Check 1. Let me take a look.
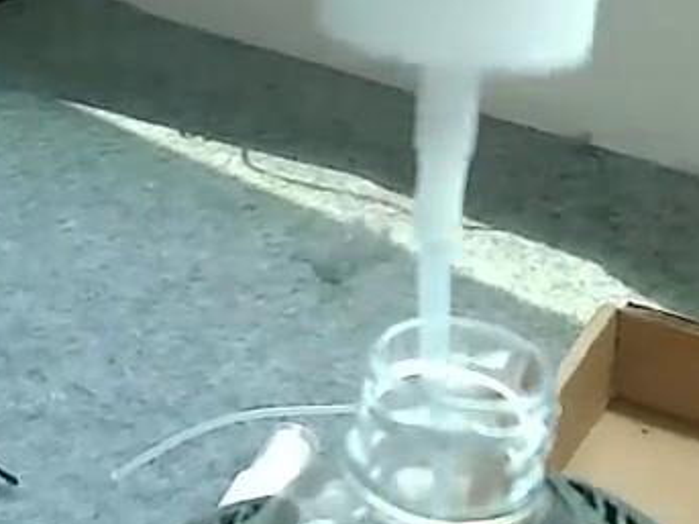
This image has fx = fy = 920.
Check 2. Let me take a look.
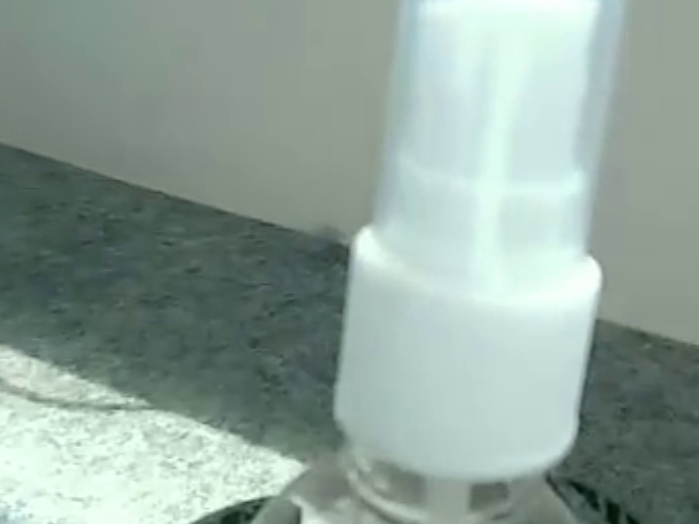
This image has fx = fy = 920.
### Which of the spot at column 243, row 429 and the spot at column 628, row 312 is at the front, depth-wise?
The spot at column 243, row 429.

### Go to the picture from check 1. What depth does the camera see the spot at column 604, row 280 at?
0.392 metres.

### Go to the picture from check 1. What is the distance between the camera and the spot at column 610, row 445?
0.308 metres.

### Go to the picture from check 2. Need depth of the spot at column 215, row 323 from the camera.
0.289 metres.

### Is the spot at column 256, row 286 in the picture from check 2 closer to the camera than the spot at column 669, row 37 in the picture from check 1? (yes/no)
Yes.

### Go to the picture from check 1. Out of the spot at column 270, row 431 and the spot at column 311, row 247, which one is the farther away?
The spot at column 311, row 247.

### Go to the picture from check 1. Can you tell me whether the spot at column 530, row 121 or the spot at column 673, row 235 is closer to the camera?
The spot at column 673, row 235.

